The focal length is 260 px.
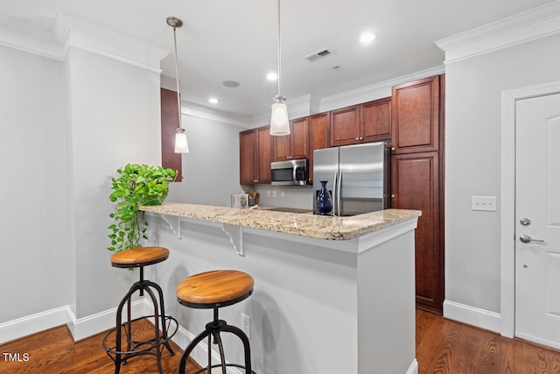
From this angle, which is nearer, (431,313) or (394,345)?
(394,345)

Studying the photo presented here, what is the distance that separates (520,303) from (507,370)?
641 mm

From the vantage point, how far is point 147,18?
2180 mm

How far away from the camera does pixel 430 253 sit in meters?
2.73

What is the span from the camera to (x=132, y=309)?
2592mm

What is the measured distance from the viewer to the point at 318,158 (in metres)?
3.54

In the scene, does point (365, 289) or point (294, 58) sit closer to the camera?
point (365, 289)

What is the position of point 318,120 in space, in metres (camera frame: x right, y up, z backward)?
(0.56, 0.98, -3.90)

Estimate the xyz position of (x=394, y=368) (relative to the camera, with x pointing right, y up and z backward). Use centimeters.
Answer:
(64, -101, -147)

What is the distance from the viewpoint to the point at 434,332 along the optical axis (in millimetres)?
2352

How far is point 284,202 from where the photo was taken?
4777mm

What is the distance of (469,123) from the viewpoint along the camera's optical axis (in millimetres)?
2471

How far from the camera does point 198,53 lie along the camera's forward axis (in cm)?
275

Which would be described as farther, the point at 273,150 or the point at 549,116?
the point at 273,150

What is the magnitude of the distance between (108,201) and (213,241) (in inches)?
51.1

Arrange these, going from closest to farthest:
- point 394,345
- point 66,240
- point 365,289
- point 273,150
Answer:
1. point 365,289
2. point 394,345
3. point 66,240
4. point 273,150

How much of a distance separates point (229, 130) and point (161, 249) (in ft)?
11.0

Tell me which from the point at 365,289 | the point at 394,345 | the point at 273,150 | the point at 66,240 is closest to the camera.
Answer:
the point at 365,289

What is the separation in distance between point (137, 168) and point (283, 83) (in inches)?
86.2

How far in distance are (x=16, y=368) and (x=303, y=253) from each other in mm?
2353

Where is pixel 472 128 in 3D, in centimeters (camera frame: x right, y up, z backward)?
(179, 54, -245)

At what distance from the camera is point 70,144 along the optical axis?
2326 mm

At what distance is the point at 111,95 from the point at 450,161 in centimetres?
330
